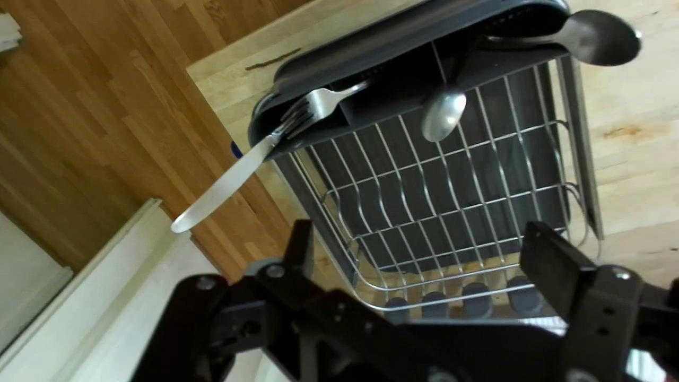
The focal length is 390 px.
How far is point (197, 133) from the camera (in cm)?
171.3
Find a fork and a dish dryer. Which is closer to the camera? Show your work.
Fork: at (314, 106), depth ≈ 35.7 cm
Dish dryer: at (420, 206), depth ≈ 53.8 cm
Comparison: 35.7 < 53.8
Answer: fork
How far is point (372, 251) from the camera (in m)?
0.60
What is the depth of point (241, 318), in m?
0.11
